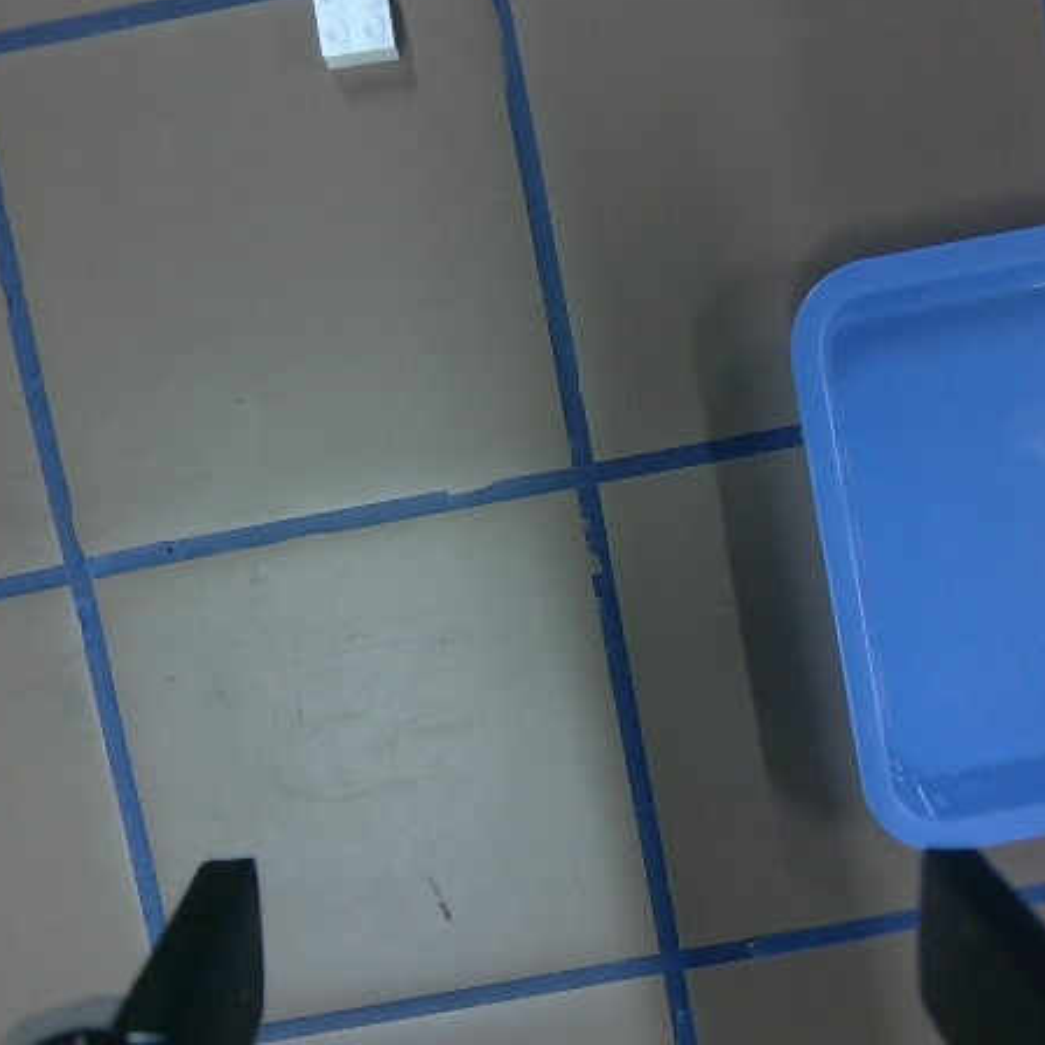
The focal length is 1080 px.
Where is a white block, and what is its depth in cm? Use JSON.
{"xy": [355, 19], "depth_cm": 45.5}
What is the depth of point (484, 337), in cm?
48.8
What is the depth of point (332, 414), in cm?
49.1
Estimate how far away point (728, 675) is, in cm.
50.2
